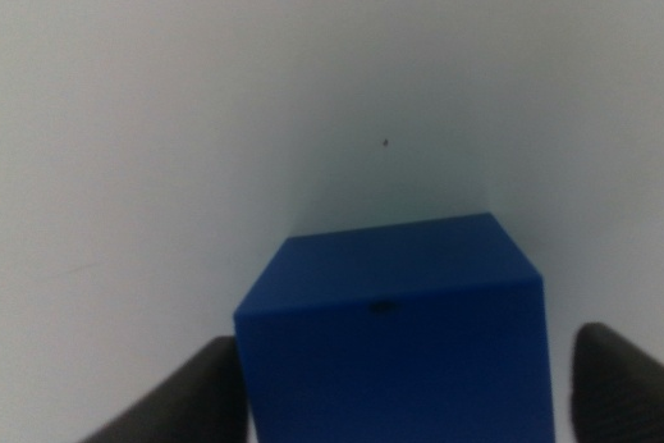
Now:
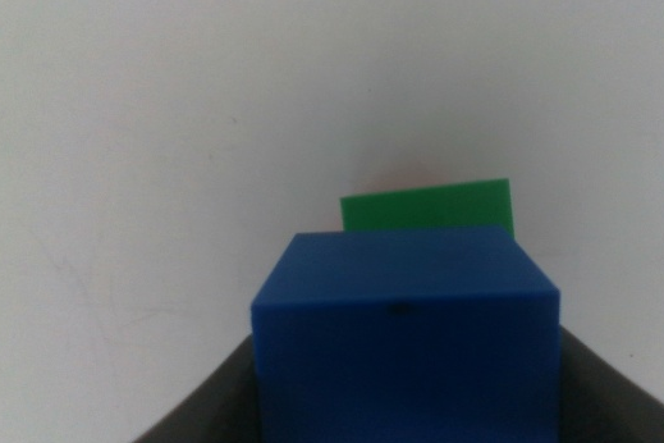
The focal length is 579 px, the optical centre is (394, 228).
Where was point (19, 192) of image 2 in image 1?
out of view
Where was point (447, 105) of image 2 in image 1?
out of view
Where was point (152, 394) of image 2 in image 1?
out of view
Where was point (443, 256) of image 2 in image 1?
moved
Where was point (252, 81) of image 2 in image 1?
out of view
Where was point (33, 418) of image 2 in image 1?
out of view
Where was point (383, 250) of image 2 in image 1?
moved
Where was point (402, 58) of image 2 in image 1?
out of view
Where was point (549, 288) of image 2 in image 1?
on the gripper
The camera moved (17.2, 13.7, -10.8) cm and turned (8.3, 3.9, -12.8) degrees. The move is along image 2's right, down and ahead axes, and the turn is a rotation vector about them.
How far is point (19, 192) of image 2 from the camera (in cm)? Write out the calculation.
Match in image 1: out of view, so can't triangulate
Depth by eye ≈ 26.2 cm
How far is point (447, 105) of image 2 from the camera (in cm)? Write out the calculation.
Match in image 1: out of view, so can't triangulate
Depth by eye ≈ 27.4 cm
